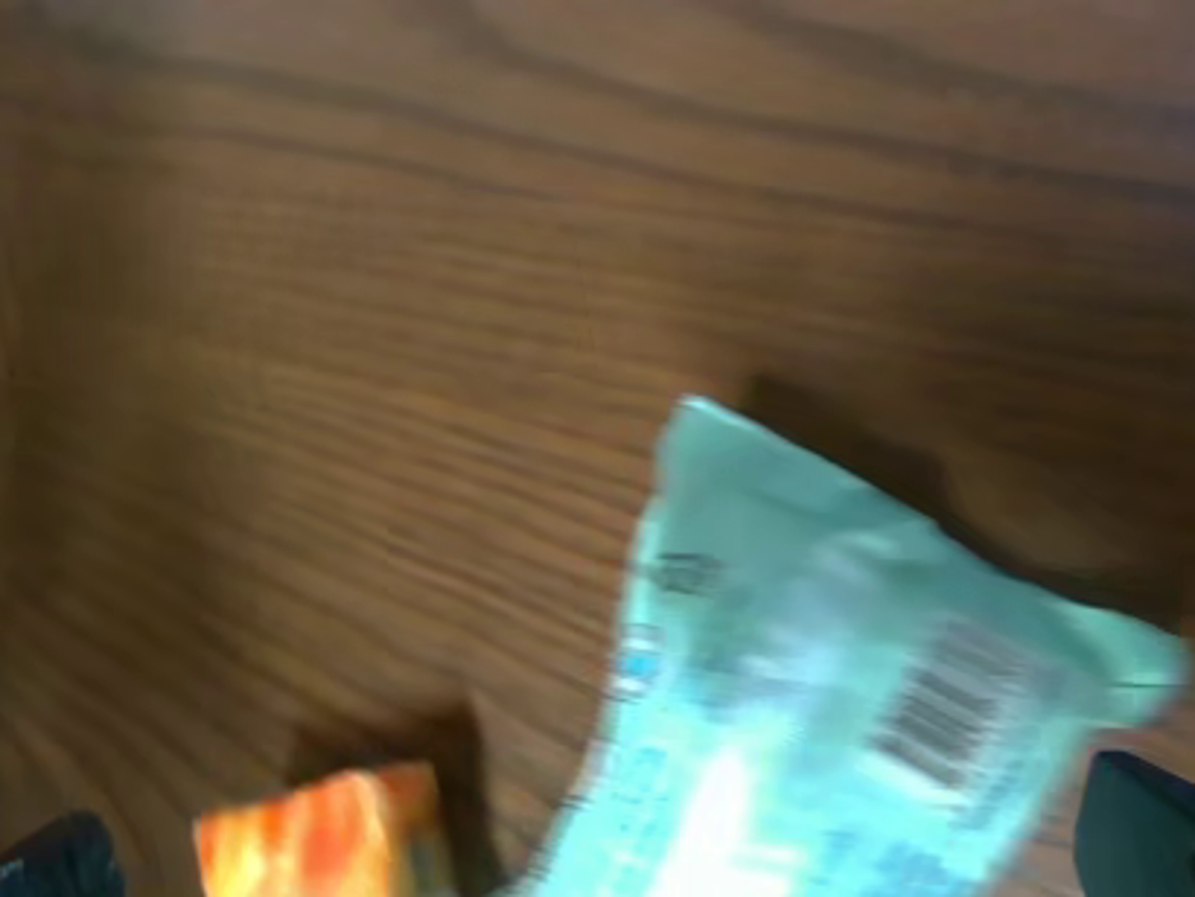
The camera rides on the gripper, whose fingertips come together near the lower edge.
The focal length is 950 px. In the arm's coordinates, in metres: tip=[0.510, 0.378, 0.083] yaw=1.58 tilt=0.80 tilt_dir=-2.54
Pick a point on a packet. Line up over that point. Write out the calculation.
Packet: at (324, 860)
Where the gripper would land: (744, 821)
Error right in the image ≈ -0.087 m
Error up in the image ≈ -0.012 m
Image right, in the arm's axes = (cos(yaw), sin(yaw)) = (cos(1.58), sin(1.58)) = (-0.009, 1.000)
Image up, in the arm's axes = (-sin(yaw), cos(yaw)) = (-1.000, -0.009)
Move = error right × image right + error up × image up = -0.087 × (-0.009, 1.000) + (-0.012) × (-1.000, -0.009) = (0.013, -0.087) m
Goal = tip + move = (0.510, 0.378) + (0.013, -0.087) = (0.523, 0.291) m
Length of the move = √(0.013² + (-0.087)²) = 0.088 m
Already lined up (within 0.02 m)? 0.088 ≥ 0.02, so no
